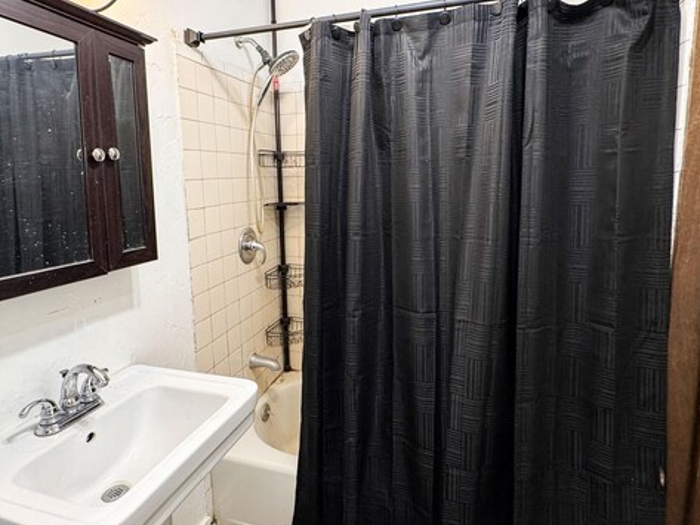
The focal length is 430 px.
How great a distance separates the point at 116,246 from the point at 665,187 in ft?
4.91

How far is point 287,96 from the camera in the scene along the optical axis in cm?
224

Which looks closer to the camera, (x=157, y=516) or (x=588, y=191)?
(x=157, y=516)

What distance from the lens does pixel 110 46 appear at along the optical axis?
1.06 metres

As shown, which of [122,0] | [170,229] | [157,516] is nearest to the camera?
[157,516]

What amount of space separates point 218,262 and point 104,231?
0.74m

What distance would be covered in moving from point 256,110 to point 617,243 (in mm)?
1530

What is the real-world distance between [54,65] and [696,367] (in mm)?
1814

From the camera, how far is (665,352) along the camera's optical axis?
1.27 meters

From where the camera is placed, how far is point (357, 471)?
1.51 meters

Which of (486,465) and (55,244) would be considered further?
(486,465)

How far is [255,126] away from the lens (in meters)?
2.05

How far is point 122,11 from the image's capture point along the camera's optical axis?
1258 millimetres

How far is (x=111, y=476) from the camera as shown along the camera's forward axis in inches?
42.2

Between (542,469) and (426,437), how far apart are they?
0.35 metres

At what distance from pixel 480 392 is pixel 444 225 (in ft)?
1.69

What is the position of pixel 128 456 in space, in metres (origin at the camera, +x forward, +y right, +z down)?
(1.13, -0.59, 0.52)

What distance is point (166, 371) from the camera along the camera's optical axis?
4.17 ft

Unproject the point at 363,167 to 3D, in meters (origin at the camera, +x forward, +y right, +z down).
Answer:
(1.38, 0.04, -0.30)

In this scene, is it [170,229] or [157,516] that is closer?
[157,516]

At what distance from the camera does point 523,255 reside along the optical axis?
4.16 ft

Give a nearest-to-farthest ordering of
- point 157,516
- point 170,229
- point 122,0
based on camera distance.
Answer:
1. point 157,516
2. point 122,0
3. point 170,229

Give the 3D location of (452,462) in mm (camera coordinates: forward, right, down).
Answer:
(1360, 311, 614)
